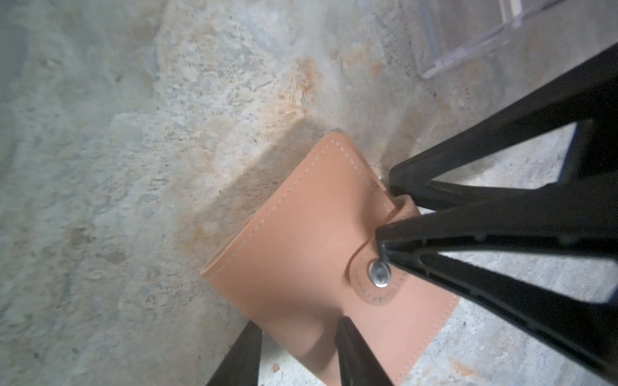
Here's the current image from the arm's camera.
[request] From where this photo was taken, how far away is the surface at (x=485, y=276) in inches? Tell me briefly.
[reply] Roughly 2.8 in.
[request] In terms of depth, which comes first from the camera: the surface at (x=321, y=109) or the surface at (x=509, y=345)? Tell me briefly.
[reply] The surface at (x=321, y=109), it seems.
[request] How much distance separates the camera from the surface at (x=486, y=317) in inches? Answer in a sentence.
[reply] It's roughly 5.3 in from the lens.
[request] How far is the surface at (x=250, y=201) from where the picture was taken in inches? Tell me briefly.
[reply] 3.5 in.
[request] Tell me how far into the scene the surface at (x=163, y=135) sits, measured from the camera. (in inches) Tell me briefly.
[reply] Looks like 3.1 in.
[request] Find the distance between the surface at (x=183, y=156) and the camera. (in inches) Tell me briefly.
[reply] Around 3.2 in.
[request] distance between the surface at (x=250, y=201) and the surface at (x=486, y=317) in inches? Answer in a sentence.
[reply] I'd say 6.3 in.
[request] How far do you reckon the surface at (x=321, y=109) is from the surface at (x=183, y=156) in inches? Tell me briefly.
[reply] Around 2.3 in.
